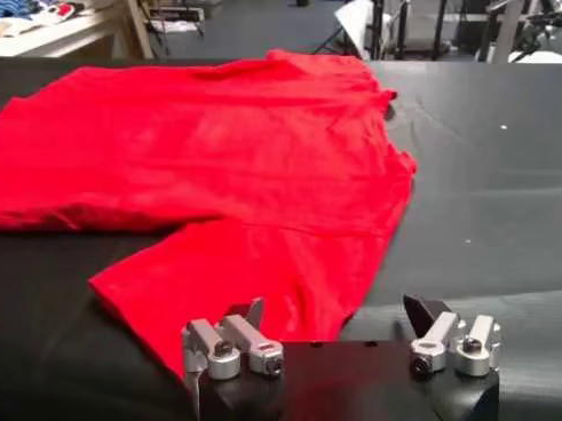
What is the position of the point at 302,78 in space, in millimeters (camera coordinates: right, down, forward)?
(31, -180, 517)

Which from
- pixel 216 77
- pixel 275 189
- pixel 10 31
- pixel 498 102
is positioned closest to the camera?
pixel 275 189

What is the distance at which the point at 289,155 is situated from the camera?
0.362 meters

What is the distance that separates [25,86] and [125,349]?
50.4 centimetres

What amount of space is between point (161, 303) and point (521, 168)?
33.1 cm

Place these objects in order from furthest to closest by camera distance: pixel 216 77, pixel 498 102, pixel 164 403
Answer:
pixel 216 77 → pixel 498 102 → pixel 164 403

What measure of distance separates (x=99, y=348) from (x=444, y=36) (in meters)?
4.103

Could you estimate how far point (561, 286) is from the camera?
0.749 ft

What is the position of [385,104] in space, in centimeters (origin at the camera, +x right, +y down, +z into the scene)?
(12.6, -12.8, 44.7)

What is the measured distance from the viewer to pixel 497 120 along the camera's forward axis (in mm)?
415

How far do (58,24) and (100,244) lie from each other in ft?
2.989

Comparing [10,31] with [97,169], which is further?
[10,31]

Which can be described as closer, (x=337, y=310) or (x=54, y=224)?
(x=337, y=310)

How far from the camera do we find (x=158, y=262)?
10.18 inches

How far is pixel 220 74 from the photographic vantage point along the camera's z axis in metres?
0.525

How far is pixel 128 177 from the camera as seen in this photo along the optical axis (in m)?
0.338

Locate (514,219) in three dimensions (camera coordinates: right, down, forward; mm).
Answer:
(186, 7, 282)

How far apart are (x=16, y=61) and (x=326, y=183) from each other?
2.000 feet

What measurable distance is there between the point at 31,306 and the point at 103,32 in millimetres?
1190

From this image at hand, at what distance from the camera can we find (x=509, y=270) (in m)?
0.242

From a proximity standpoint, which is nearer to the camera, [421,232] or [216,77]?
[421,232]

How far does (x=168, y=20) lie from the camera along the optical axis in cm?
441.2

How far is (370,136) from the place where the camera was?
38.2 centimetres
